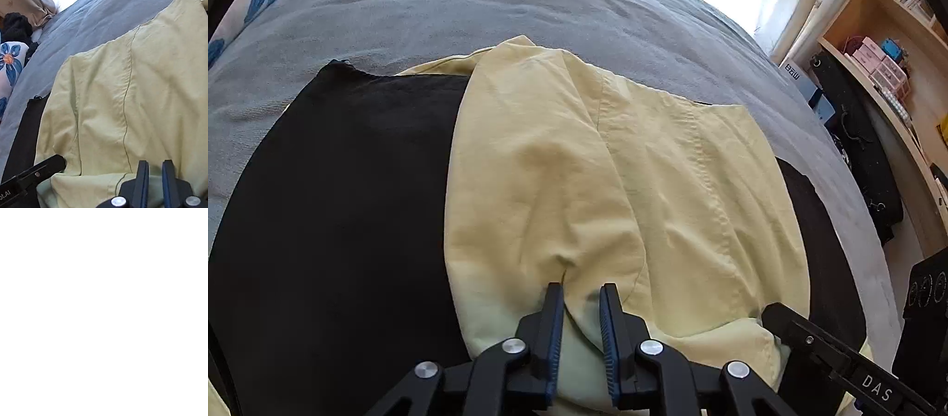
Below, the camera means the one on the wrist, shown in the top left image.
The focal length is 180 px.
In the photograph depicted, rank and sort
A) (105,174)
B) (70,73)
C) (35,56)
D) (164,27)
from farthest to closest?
(35,56)
(70,73)
(164,27)
(105,174)

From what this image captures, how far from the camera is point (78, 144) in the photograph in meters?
0.187

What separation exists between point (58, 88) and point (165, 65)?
0.161 meters

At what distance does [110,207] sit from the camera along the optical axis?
7.1 centimetres

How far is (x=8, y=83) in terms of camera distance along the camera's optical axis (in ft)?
2.721

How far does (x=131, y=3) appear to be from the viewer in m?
0.377

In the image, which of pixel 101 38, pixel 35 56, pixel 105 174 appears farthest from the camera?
pixel 35 56

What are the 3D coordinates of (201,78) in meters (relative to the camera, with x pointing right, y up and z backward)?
(0.061, 0.017, -0.105)

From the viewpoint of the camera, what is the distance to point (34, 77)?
0.608m

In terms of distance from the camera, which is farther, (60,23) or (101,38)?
(60,23)

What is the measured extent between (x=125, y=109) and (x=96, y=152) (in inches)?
1.81

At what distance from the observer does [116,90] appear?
181 millimetres

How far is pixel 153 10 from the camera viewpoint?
0.288 m

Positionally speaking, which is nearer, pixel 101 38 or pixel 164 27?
pixel 164 27

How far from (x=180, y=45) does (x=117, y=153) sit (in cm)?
10.2

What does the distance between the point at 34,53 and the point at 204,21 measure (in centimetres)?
88.3

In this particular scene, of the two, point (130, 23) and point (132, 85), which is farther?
point (130, 23)

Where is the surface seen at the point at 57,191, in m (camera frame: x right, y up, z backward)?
(-0.048, -0.080, -0.157)

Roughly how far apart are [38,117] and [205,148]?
301mm

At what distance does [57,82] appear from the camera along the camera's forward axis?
0.884 ft

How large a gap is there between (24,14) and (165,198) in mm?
1556

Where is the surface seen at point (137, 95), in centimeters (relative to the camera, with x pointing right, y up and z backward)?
(2.8, 0.7, -15.2)

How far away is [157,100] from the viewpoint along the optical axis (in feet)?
0.422
